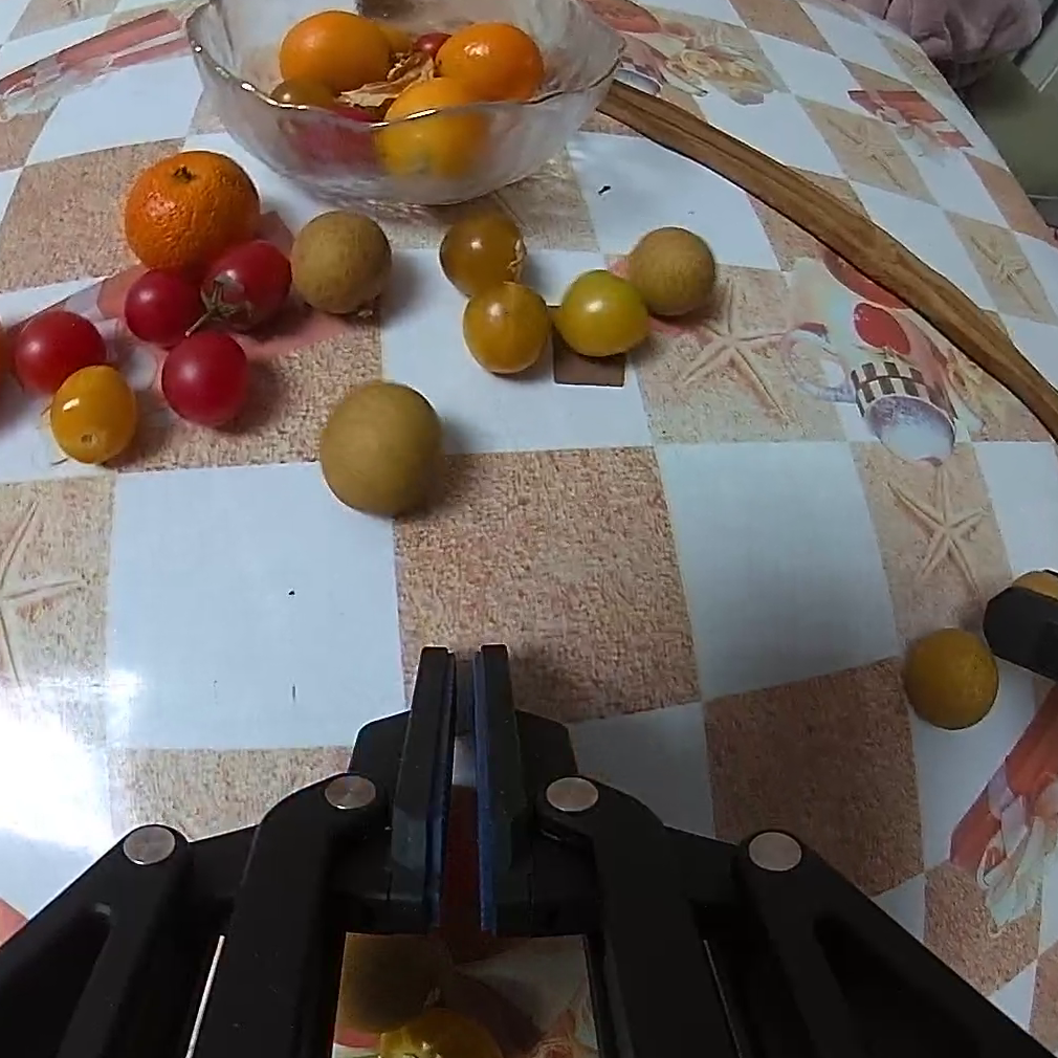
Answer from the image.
To push the yellow fruit near [674, 272] away from the small tan round fruit near [383, 438], should I put my hand on the left or right side of the yellow fruit near [674, 272], as seen from the camera? -> Left
Switching sharp focus from the small tan round fruit near [383, 438] to the long wooden stick near [849, 235], should the focus distance move nearer or farther? -> Farther
If the small tan round fruit near [383, 438] tows the yellow fruit near [674, 272] behind it, which way is the pair heading in the image, left or right? -> Left
If objects in the photo were listed from top to bottom, which of the long wooden stick near [849, 235] or the small tan round fruit near [383, 438] would come earlier? -> The long wooden stick
